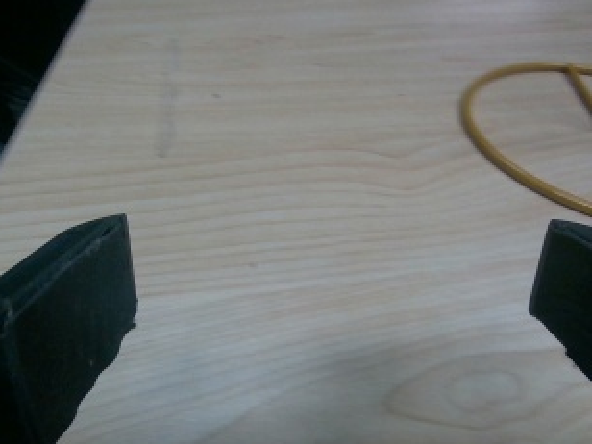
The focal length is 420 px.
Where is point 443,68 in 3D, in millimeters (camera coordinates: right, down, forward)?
(103, -108, 291)

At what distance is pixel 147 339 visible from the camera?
0.472 feet

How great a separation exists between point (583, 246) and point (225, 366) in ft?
0.35

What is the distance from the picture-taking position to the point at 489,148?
0.22m

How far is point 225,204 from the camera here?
0.19 metres

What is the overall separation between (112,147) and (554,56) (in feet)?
1.03

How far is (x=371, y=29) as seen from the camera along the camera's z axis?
34.2cm

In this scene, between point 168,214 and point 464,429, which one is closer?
point 464,429

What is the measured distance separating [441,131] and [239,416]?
0.605 ft

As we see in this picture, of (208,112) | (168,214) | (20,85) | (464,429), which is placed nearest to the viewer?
(464,429)

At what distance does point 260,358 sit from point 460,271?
0.278ft

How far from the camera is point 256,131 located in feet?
0.78

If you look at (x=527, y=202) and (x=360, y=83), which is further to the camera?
(x=360, y=83)

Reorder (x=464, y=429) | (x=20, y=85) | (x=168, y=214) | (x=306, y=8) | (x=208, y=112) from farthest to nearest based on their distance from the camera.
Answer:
(x=20, y=85) → (x=306, y=8) → (x=208, y=112) → (x=168, y=214) → (x=464, y=429)

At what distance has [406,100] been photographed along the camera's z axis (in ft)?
0.85

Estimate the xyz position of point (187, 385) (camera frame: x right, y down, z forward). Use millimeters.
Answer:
(-35, 52, 133)

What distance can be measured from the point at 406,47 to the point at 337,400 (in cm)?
27.6

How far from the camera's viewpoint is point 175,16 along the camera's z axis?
14.41 inches

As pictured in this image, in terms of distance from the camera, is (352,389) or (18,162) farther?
(18,162)

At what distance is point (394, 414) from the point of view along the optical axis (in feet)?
0.41

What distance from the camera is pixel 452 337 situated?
14.4 centimetres

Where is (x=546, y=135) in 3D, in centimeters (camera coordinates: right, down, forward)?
(14.0, -4.8, 23.2)

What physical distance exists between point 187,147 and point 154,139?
0.02 meters
